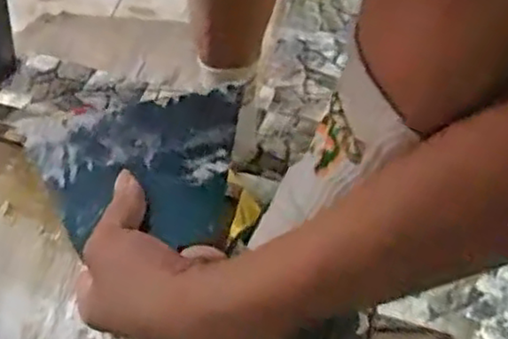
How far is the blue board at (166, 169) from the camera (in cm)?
40.9
